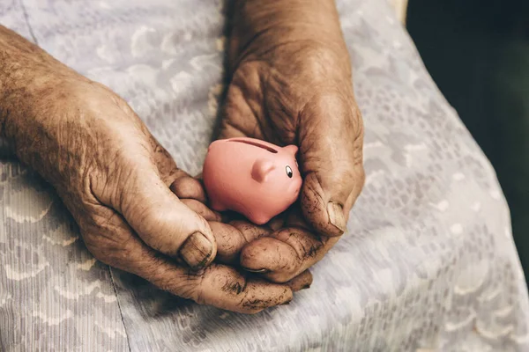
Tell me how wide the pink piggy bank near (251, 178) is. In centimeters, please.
Just about 4.5 centimeters.

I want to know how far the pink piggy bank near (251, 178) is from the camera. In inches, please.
About 14.3 inches.

